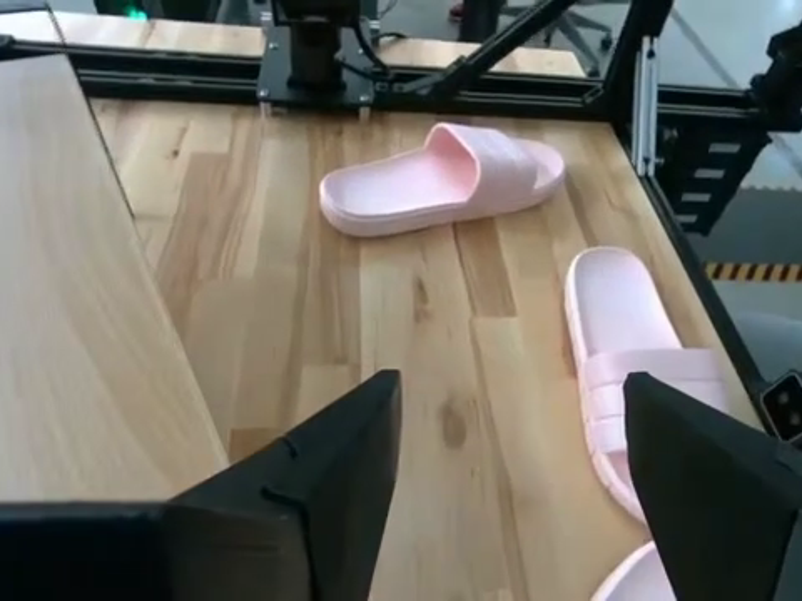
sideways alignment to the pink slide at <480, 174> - 0.4 centimetres left
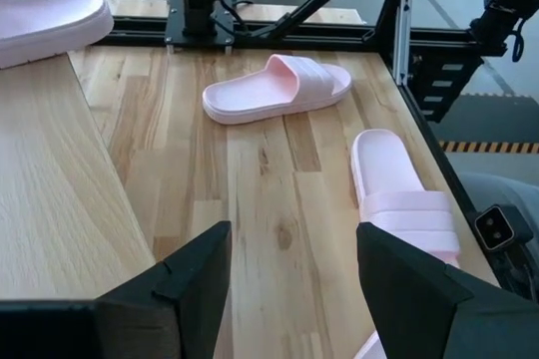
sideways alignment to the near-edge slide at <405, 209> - 14.3 centimetres right
